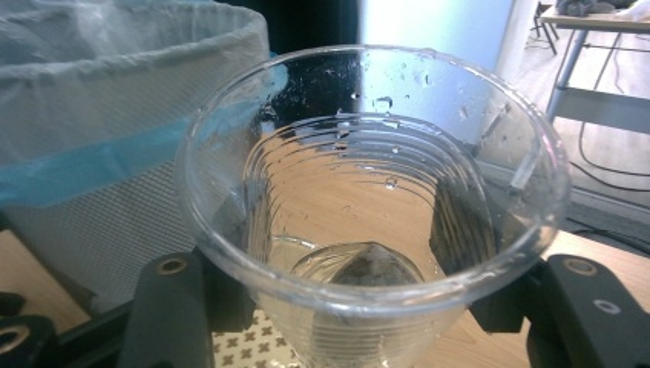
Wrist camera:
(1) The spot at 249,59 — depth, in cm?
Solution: Somewhere near 21.7 cm.
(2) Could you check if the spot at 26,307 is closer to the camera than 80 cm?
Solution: Yes
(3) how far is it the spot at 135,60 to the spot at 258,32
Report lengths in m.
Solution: Somewhere around 0.085 m.
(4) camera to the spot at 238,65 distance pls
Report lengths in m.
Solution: 0.209 m or so.
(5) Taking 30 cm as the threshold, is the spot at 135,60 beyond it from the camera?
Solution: No
